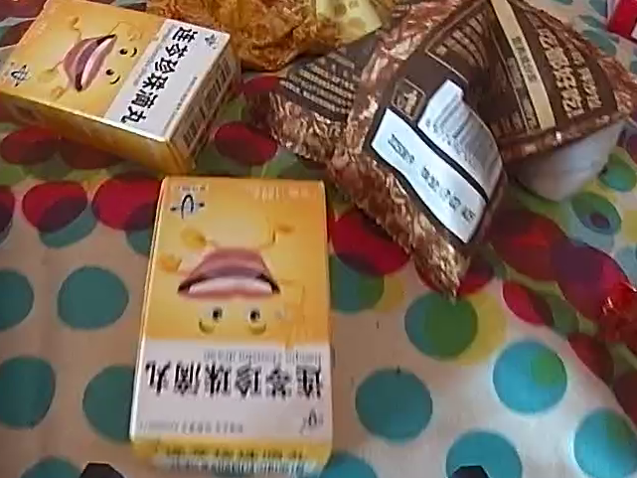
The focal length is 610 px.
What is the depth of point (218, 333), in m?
0.16
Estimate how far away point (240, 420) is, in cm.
15.3
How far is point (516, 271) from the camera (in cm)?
21.4
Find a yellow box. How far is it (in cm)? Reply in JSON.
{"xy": [235, 342], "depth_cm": 16.1}
